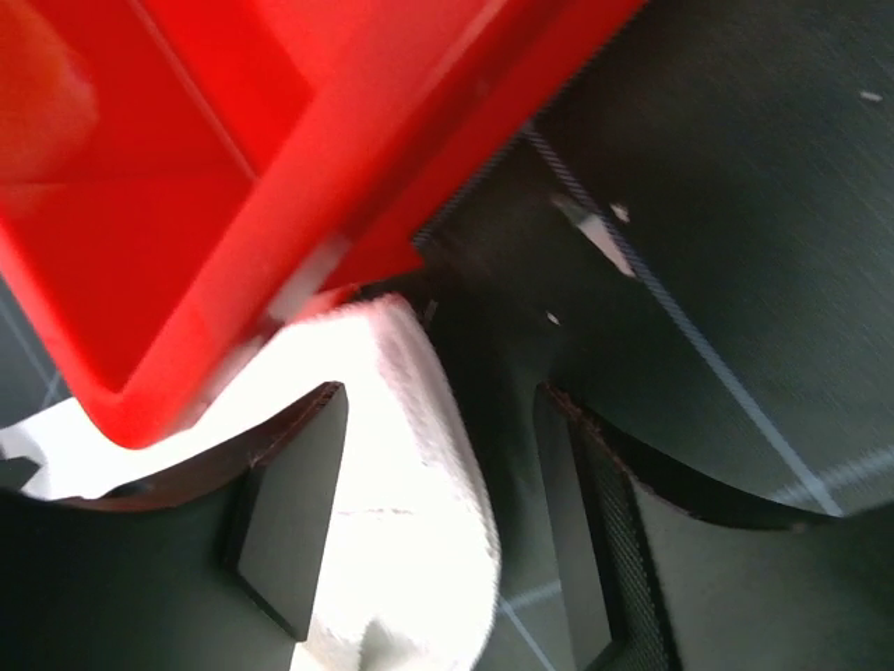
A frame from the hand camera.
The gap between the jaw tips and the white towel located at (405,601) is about 3 in.
